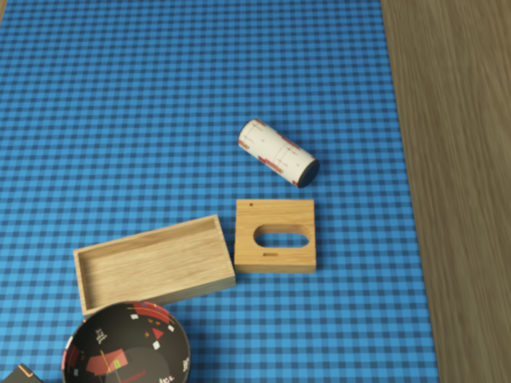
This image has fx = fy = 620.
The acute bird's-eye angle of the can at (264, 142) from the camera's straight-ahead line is 46 deg.
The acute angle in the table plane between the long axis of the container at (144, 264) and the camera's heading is 76 deg.
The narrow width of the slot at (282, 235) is 1.6 inches.
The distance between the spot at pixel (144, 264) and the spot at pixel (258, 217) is 7.3 inches.
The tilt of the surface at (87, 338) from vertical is 14 deg.
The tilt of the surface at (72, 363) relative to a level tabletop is 80 deg.
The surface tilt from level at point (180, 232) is 89 deg.
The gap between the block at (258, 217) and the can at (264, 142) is 1.1 inches.
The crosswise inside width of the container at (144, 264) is 3.7 inches.
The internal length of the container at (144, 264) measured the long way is 8.1 inches.
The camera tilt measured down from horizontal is 56 deg.
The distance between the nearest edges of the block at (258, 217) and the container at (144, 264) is 0.2 inches.
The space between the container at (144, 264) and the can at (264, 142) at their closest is 4.9 inches.
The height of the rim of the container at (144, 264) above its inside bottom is 1.2 inches.
